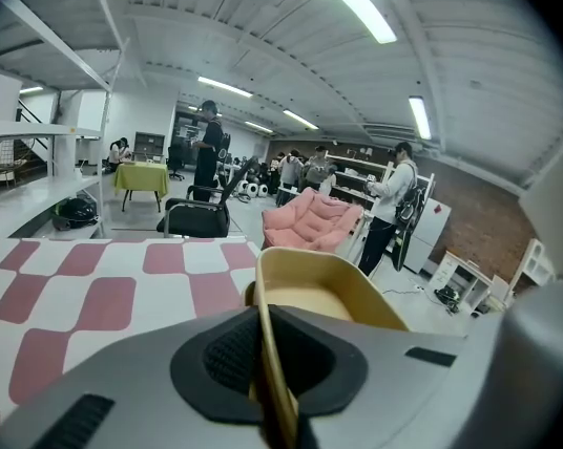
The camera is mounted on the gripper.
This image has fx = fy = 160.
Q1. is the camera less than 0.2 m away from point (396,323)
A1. yes

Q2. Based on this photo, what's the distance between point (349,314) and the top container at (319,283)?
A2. 0.046 m

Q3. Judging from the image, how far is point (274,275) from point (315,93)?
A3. 4.255 m

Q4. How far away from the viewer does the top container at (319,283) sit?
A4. 0.169 m

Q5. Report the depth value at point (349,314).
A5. 0.151 m

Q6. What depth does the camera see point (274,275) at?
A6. 0.154 m

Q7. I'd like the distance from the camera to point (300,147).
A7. 5.422 m

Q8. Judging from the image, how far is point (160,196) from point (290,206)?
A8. 1.805 m

